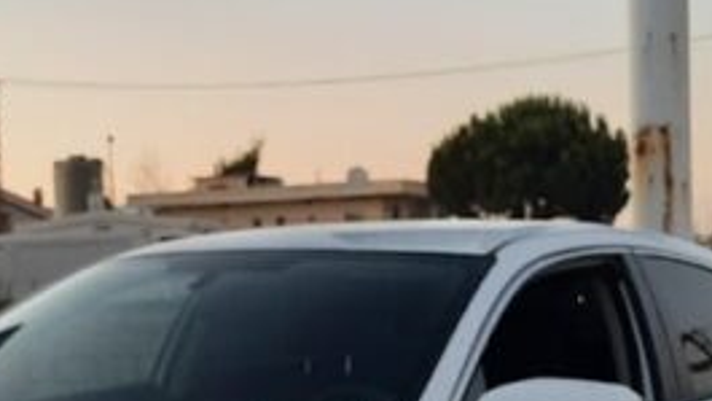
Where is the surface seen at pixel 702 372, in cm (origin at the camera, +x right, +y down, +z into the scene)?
(93, 47, 445)

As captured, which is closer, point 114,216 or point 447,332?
point 447,332

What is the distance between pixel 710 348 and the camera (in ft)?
15.0

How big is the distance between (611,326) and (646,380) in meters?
0.16

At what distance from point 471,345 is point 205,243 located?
110cm

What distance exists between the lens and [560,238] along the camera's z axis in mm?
4241

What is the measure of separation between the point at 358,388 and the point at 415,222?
1.07m

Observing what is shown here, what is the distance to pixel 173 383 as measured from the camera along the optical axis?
3.78 meters

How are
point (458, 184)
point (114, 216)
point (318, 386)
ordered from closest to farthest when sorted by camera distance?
1. point (318, 386)
2. point (114, 216)
3. point (458, 184)

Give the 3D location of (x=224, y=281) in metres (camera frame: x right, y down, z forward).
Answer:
(-0.34, 0.21, 4.15)

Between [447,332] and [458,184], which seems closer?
[447,332]

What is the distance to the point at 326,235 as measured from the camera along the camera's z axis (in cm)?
430

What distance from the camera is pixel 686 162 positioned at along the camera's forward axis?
55.5ft

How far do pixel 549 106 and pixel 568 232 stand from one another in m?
55.6

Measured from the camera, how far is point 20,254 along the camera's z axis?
969 inches

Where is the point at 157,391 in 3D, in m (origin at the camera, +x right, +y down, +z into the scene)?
(-0.46, 0.44, 3.76)

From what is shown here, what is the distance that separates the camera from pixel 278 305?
3968mm

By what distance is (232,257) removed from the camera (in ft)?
14.0

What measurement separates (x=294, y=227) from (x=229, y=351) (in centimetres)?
73

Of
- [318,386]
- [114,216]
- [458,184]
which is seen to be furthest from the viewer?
[458,184]

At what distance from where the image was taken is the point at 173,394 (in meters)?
3.72

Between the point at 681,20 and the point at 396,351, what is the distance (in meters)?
13.9

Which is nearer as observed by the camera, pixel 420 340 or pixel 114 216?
pixel 420 340
